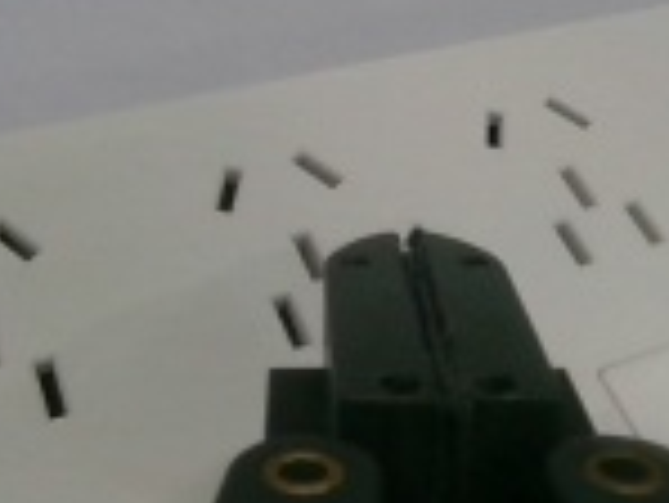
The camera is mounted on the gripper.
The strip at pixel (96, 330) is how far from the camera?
12.3 centimetres.
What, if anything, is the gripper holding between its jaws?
Nothing visible
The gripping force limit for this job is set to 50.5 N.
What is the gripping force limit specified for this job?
The gripping force limit is 50.5 N.
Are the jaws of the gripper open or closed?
Closed, or very nearly so
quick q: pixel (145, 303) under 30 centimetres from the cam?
Yep.
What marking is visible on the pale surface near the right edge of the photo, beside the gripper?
A thin outline with a rounded corner
